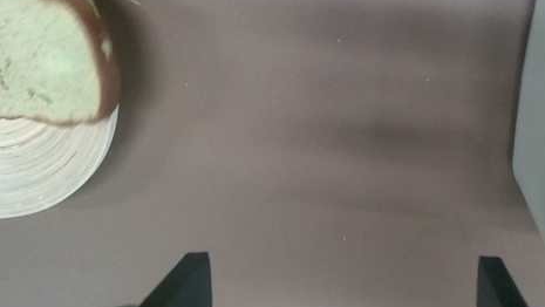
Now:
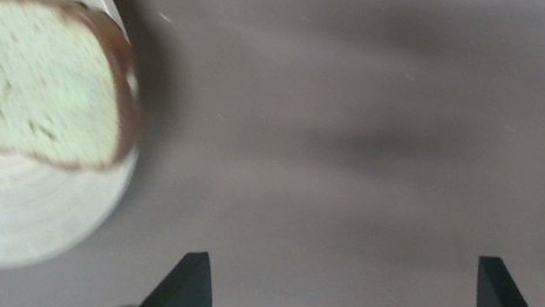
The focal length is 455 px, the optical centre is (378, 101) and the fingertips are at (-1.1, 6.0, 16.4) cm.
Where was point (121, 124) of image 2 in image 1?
[102, 84]
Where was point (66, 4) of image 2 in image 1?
out of view
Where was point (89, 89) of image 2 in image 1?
[72, 57]
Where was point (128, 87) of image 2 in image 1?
[103, 52]
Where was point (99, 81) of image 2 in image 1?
[79, 49]
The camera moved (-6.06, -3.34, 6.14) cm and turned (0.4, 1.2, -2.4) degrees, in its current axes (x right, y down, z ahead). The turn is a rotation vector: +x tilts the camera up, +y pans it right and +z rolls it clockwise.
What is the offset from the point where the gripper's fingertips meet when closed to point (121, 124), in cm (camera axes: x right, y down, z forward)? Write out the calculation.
In image 1: (102, 84)
Lens distortion: small
With the camera's turn undone = (102, 84) rotated by (-0.4, -1.2, 2.4) degrees = (90, 75)
Shift in y = 75 − 124 = -49 px
Pixels from centre = 75 − 101 = -26 px
Depth = (focal length × move down − pixels from centre × move ahead) ÷ shift = (455 × (-3.34) − (-26) × 6.14) ÷ (-49) = (-1519.7 − (-159.64)) ÷ (-49) = -1360.06 ÷ (-49) = 27.8 cm
Right of the camera = (x − centre x) × depth ÷ focal length = (121 − 378) × 27.8 ÷ 455 = -15.7 cm
Down from the camera = (y − centre y) × depth ÷ focal length = (124 − 101) × 27.8 ÷ 455 = 1.4 cm
Offset = (right, down, depth) − fingertips = (-15.7, 1.4, 27.8) − (-1.1, 6.0, 16.4) = (-14.6, -4.6, 11.4) cm
Between the fingers? no
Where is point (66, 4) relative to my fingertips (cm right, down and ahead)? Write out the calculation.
In image 1: out of view, so can't triangulate
Depth ≈ 27.6 cm
Right of the camera ≈ -19.2 cm
Down from the camera ≈ -6.0 cm
Offset = (right, down, depth) − fingertips = (-19.2, -6.0, 27.6) − (-1.1, 6.0, 16.4) = (-18.1, -12.0, 11.2) cm
Between the fingers? no
